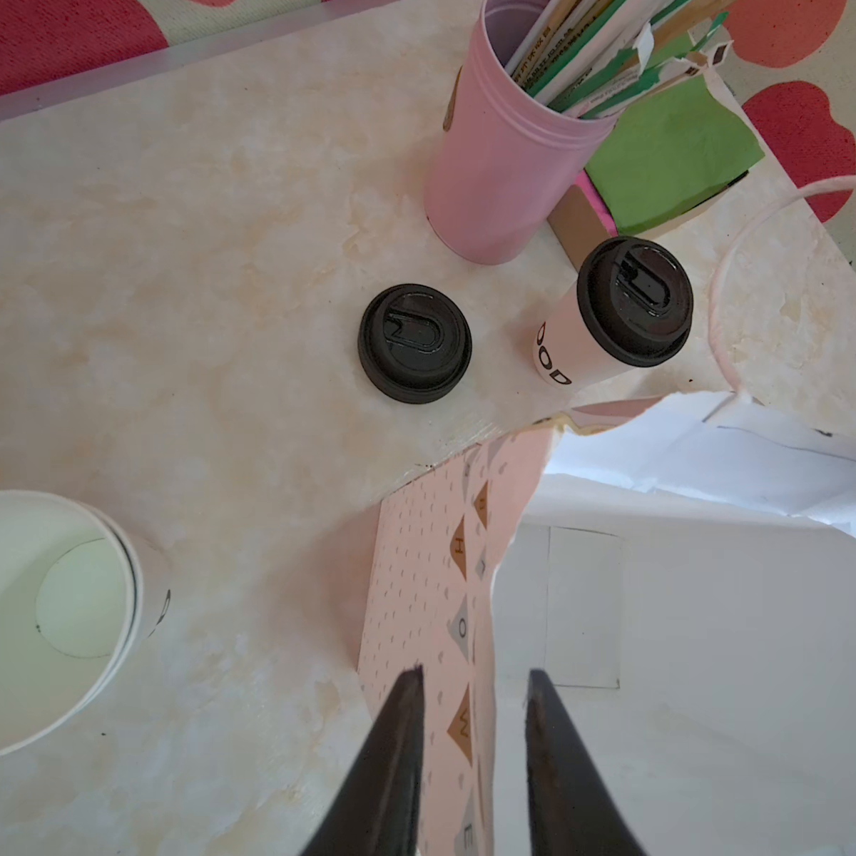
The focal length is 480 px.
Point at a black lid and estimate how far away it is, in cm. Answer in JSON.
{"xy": [414, 331], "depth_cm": 36.6}
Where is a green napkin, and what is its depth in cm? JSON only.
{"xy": [680, 147], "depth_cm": 49.1}
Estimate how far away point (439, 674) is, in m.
0.14
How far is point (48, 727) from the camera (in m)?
0.18
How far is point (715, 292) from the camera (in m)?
0.51
